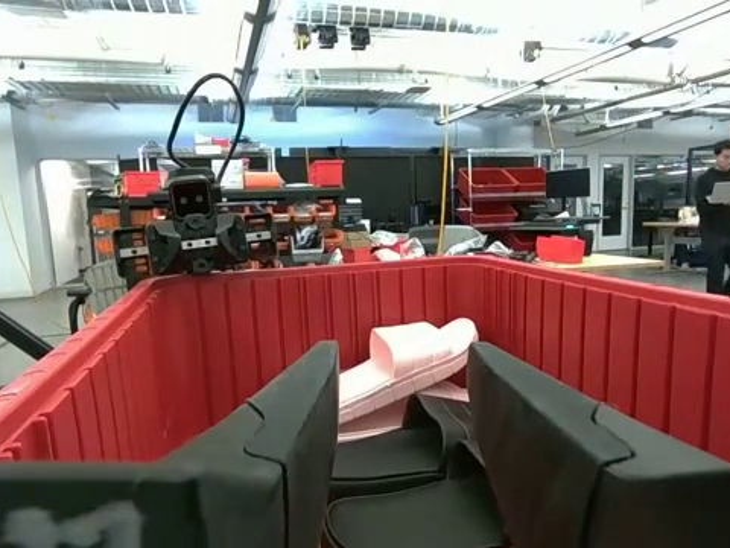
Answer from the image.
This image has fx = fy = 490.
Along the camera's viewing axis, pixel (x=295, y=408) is 7.1 centimeters out.
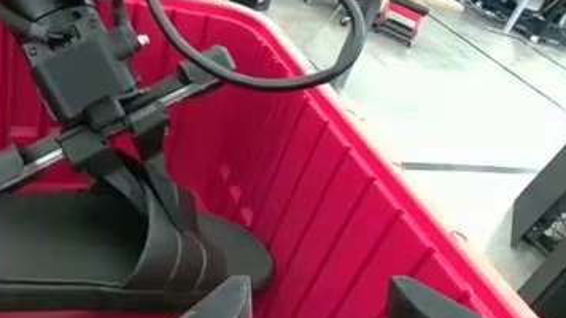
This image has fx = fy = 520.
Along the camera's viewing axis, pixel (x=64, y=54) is 29.8 centimeters out.
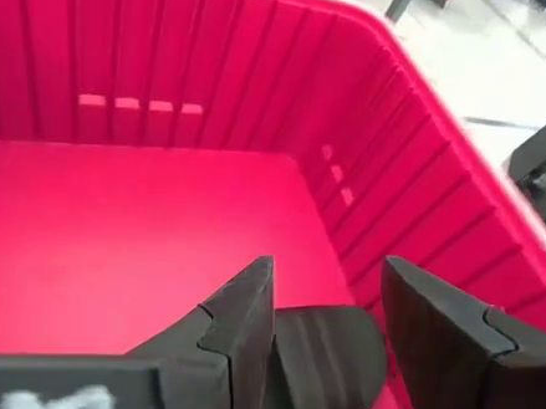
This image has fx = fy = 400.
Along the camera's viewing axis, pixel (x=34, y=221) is 34.7 centimeters out.
